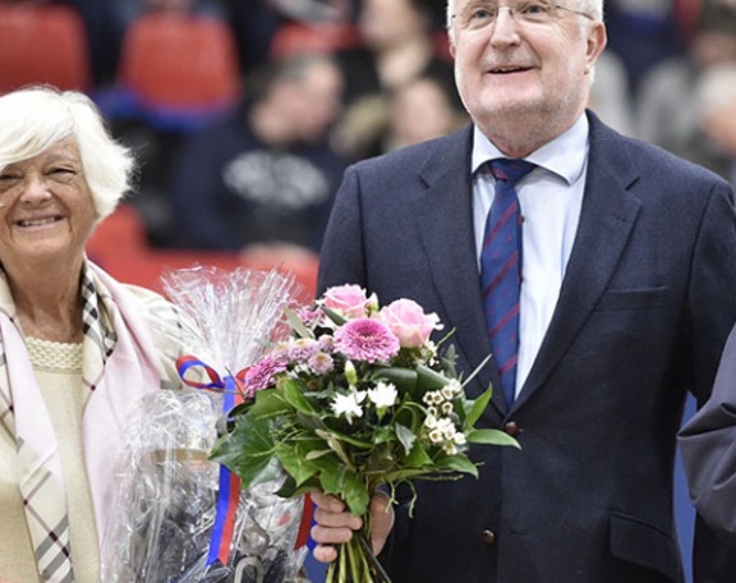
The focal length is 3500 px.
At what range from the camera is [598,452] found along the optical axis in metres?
5.91

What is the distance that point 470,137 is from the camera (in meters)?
6.32

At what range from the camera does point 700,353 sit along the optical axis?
5951 millimetres

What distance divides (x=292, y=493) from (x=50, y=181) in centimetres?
85

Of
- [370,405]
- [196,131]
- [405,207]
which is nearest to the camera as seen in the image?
[370,405]

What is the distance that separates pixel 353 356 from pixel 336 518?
0.99 ft

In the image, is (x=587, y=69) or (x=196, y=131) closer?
(x=587, y=69)

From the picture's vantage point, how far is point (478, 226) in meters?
6.15

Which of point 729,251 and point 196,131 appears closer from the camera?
point 729,251

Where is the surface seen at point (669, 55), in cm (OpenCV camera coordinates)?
(147, -115, 1708)

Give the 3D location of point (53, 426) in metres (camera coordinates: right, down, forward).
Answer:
(-0.53, 0.23, 5.88)

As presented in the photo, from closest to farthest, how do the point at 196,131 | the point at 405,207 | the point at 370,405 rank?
the point at 370,405
the point at 405,207
the point at 196,131

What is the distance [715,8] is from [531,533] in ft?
38.2

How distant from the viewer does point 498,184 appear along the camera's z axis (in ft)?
20.2

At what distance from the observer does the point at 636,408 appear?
19.5ft

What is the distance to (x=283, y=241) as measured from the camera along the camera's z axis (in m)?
14.6

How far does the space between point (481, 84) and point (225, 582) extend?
1.04 m

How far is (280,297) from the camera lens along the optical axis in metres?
5.88

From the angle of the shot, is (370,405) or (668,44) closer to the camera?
(370,405)

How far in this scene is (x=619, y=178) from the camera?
6.13m

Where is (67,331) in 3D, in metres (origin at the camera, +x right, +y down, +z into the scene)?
(-0.52, 0.07, 6.12)

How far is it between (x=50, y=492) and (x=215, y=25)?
10.4 meters

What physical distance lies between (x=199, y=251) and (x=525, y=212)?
8.38 meters
